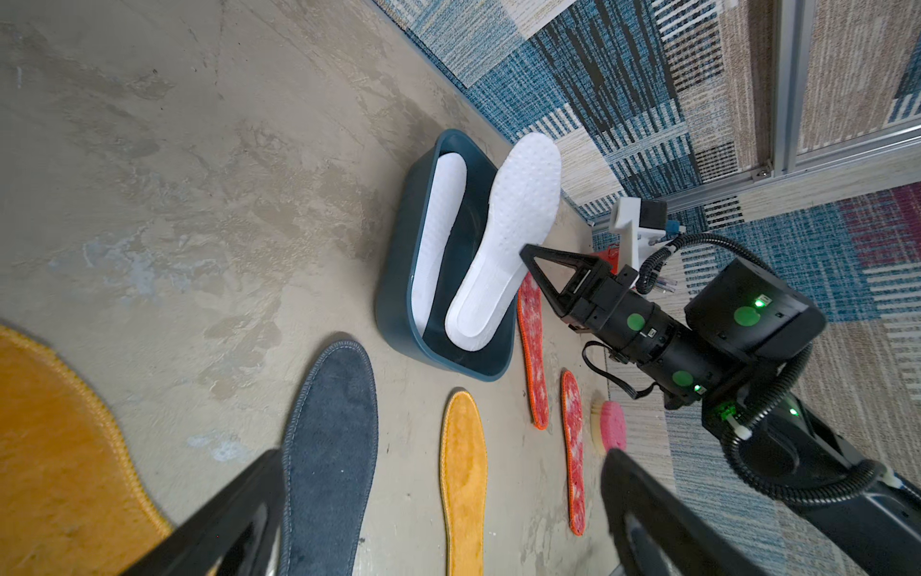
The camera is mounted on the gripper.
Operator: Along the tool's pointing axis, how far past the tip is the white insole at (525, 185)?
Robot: The white insole at (525, 185): 29.8 cm.
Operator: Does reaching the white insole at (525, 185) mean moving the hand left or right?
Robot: Right.
